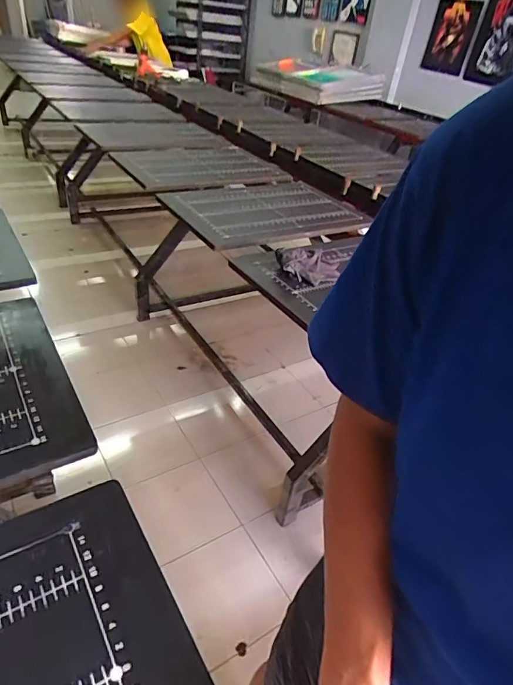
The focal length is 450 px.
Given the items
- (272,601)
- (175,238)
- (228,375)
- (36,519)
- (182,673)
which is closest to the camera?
(182,673)

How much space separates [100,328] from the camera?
250.7 cm

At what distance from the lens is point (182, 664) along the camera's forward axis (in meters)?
0.42

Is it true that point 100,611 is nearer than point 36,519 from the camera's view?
Yes

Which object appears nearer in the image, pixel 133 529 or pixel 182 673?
pixel 182 673

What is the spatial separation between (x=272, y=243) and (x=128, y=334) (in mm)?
1484

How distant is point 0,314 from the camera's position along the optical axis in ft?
2.67

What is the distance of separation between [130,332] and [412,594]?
2360 mm

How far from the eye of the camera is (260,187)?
5.515 feet

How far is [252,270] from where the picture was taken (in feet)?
3.69

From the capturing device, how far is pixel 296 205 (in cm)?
158.7

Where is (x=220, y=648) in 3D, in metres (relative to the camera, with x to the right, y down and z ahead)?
(-0.096, 0.831, 1.212)

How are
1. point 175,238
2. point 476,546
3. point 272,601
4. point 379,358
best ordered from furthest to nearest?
point 175,238
point 272,601
point 379,358
point 476,546

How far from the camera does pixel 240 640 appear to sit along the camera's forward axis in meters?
1.23

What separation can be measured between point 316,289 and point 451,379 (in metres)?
0.80

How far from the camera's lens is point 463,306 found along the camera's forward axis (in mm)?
249

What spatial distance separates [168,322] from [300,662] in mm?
2215

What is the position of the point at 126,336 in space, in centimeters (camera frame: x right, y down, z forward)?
(-73.6, -3.5, 252.7)

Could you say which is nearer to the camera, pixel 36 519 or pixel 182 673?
pixel 182 673

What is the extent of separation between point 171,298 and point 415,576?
2.50 m

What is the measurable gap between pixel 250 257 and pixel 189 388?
1.18 meters

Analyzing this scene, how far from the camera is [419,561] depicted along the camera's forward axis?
340mm

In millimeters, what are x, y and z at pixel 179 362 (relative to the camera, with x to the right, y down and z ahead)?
(-392, 100, 2270)
